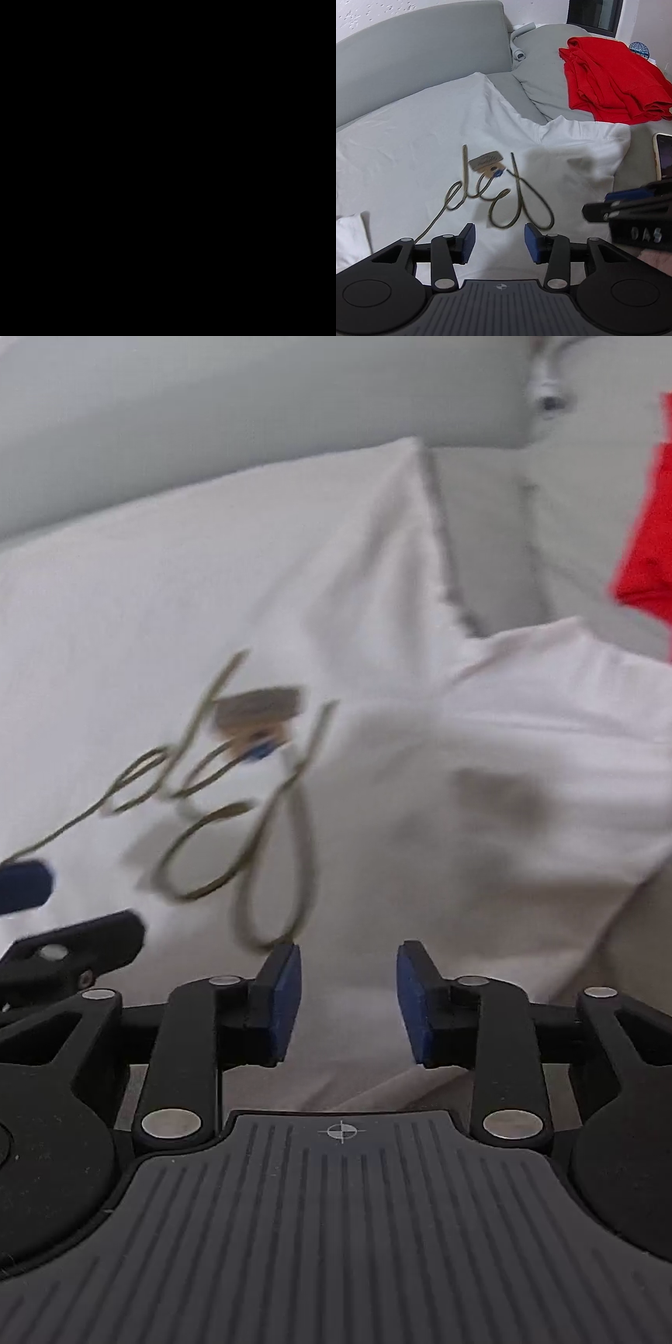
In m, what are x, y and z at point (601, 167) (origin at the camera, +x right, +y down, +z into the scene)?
(0.147, -0.003, 0.262)

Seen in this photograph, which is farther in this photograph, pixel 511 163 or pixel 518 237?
pixel 511 163

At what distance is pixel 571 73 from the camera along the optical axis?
36.3 centimetres

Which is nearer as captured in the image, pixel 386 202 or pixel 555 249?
pixel 555 249

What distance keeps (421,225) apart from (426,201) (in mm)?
37

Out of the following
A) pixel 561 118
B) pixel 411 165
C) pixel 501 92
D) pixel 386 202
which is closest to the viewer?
pixel 386 202

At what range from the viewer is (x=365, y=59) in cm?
37.4

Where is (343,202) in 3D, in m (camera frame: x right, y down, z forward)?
(-0.276, 0.054, 0.239)

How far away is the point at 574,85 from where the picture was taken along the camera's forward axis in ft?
1.13

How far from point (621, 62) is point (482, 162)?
1.163 ft

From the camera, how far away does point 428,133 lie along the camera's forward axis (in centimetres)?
33.5

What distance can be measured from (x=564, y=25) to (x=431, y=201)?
66.1 cm

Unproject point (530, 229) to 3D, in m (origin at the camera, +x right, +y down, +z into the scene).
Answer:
(0.017, 0.040, 0.120)

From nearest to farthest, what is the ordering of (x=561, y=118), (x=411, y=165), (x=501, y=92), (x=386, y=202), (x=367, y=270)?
(x=367, y=270)
(x=386, y=202)
(x=411, y=165)
(x=561, y=118)
(x=501, y=92)

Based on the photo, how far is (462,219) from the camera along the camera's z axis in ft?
0.69

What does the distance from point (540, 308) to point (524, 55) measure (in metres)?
0.57

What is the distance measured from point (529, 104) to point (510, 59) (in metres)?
0.22

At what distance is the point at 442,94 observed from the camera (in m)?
0.43

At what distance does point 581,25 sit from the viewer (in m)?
0.74

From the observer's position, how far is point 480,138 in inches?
12.13

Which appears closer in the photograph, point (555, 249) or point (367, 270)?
point (367, 270)

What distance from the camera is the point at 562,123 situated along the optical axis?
13.51 inches

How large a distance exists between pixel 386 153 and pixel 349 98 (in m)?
0.32
